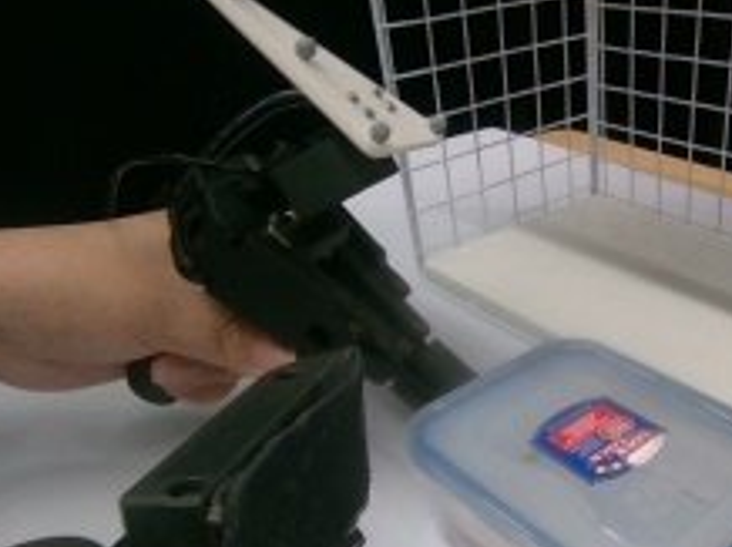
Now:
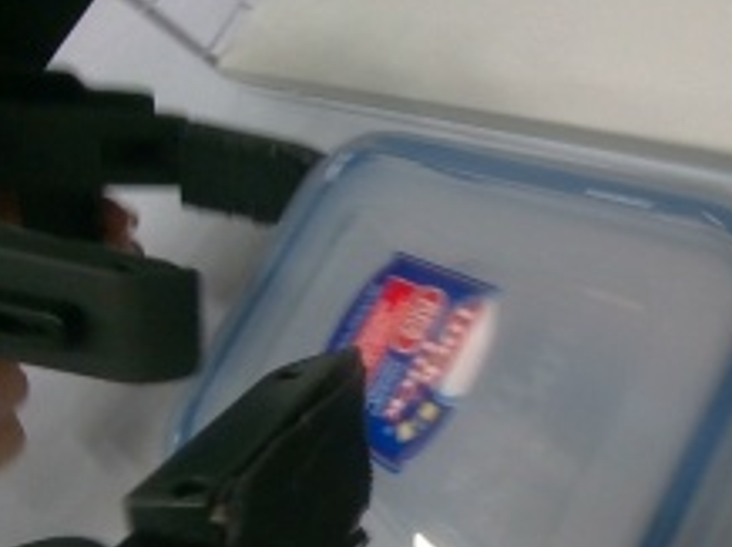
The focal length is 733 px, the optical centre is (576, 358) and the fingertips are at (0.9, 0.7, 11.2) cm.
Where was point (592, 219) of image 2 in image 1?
[717, 425]
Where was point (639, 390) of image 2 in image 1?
out of view
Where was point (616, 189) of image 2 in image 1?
out of view
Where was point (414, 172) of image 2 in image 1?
[619, 366]
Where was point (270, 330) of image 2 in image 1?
[499, 403]
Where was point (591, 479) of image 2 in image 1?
[705, 519]
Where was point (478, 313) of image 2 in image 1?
[653, 436]
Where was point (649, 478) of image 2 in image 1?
out of view
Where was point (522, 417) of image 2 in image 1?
[672, 484]
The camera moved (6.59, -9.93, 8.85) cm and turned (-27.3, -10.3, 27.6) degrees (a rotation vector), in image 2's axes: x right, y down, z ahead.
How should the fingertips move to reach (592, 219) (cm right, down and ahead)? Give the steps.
Same point in image 1: (717, 425)
Lens distortion: small
With the camera's turn undone = (717, 425) rotated by (27.3, 10.3, -27.6) degrees = (804, -57)
Disparity in y = -57 − 219 = -276 px
Pixels from centre = -57 − 358 = -415 px
Depth = (focal length × move down − pixels from centre × move ahead) ÷ disparity = (733 × (-9.93) − (-415) × 8.85) ÷ (-276) = (-7278.69 − (-3672.75)) ÷ (-276) = -3605.94 ÷ (-276) = 13.1 cm
Right of the camera = (x − centre x) × depth ÷ focal length = (592 − 576) × 13.1 ÷ 733 = 0.3 cm
Down from the camera = (y − centre y) × depth ÷ focal length = (219 − 358) × 13.1 ÷ 733 = -2.5 cm
Offset = (right, down, depth) − fingertips = (0.3, -2.5, 13.1) − (0.9, 0.7, 11.2) = (-0.6, -3.2, 1.9) cm
Between the fingers? no
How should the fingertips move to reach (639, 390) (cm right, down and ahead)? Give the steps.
Same point in image 1: out of view, so can't triangulate
Estimated depth ≈ 10.9 cm
Right of the camera = (x − centre x) × depth ÷ focal length = (639 − 576) × 10.9 ÷ 733 = 0.9 cm
Down from the camera = (y − centre y) × depth ÷ focal length = (390 − 358) × 10.9 ÷ 733 = 0.5 cm
Offset = (right, down, depth) − fingertips = (0.9, 0.5, 10.9) − (0.9, 0.7, 11.2) = (0.0, -0.2, -0.3) cm
Between the fingers? yes
